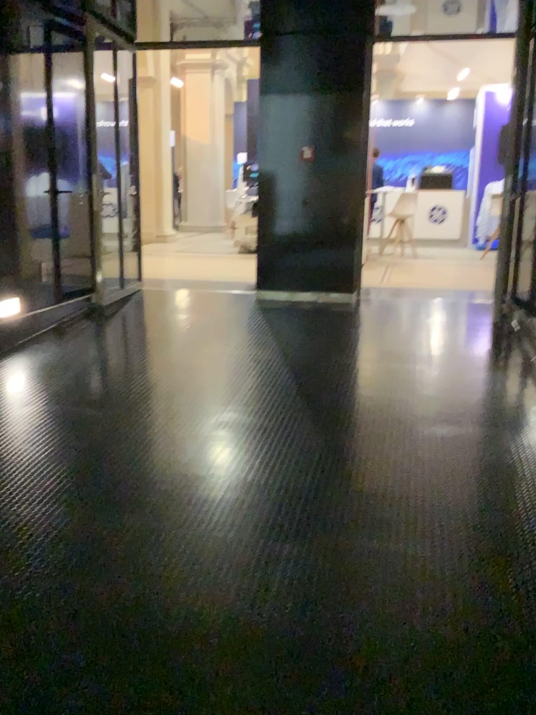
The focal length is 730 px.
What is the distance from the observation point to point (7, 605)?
2.51m

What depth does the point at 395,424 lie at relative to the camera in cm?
394

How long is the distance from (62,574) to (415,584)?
129cm

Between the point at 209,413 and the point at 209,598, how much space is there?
182 cm

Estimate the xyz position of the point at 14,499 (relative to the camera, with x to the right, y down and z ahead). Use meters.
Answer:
(-1.15, 0.65, 3.30)

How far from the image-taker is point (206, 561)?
111 inches

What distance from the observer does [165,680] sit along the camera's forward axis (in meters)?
2.18

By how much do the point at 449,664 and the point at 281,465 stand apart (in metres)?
1.54

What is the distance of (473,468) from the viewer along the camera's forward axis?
3433 mm

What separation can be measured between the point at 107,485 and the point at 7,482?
47 cm

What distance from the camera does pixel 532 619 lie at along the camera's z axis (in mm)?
2475

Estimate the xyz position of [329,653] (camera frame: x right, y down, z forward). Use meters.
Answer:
(0.20, 0.95, 2.36)

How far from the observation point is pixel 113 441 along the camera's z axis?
3952mm

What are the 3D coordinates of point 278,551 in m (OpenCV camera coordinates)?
(0.04, 0.76, 2.89)

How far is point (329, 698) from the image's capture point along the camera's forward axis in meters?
2.12

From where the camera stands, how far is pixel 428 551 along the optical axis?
288 centimetres
